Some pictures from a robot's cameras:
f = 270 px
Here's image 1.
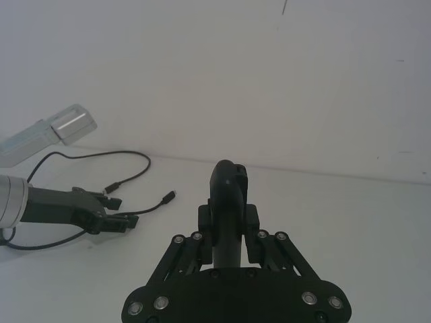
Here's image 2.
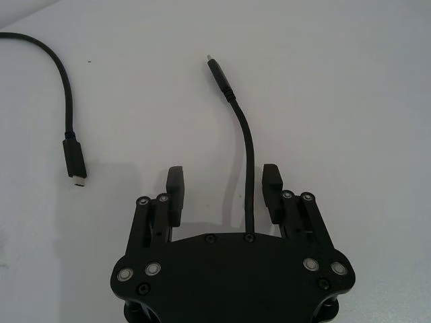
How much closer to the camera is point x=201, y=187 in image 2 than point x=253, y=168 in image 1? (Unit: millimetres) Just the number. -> 454
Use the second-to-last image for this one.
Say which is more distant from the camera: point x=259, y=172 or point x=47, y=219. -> point x=259, y=172
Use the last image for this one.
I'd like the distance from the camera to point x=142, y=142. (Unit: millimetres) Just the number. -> 183
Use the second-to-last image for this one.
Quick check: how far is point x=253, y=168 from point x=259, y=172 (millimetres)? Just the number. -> 18
